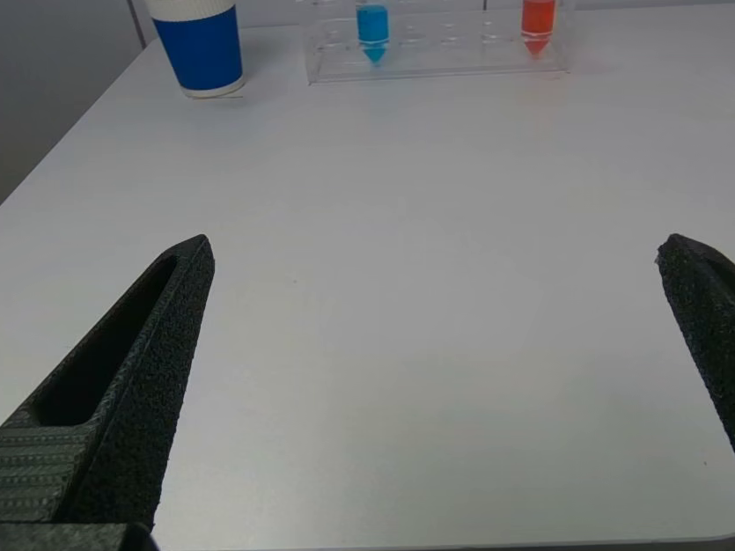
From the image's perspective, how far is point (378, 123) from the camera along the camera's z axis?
459 mm

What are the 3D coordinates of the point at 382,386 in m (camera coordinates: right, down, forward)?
(0.007, 0.051, 0.262)

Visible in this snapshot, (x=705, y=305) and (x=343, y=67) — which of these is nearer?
(x=705, y=305)

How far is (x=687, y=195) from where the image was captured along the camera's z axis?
1.159ft

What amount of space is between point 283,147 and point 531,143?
0.189 metres

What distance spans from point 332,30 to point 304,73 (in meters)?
0.050

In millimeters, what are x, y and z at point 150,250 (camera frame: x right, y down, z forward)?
(-134, -16, 357)

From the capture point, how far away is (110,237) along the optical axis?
371mm

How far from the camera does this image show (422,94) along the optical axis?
497mm

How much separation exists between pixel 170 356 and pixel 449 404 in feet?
0.571

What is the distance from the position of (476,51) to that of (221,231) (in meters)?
0.314

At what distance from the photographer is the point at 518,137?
1.399ft

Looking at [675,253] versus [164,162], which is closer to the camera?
[675,253]

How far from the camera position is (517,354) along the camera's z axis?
270 mm

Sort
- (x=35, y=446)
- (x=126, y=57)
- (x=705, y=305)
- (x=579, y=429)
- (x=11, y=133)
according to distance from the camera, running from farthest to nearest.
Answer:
(x=11, y=133), (x=126, y=57), (x=579, y=429), (x=705, y=305), (x=35, y=446)

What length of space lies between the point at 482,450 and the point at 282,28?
57.7 cm

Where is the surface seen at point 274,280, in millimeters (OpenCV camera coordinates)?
(-52, 3, 325)

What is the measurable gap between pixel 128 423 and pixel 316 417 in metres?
0.176

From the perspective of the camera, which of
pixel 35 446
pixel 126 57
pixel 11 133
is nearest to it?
pixel 35 446

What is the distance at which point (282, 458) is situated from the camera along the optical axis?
240mm

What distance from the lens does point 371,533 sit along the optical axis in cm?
21.3

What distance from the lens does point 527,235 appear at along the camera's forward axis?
336 mm

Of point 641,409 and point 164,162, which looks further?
point 164,162
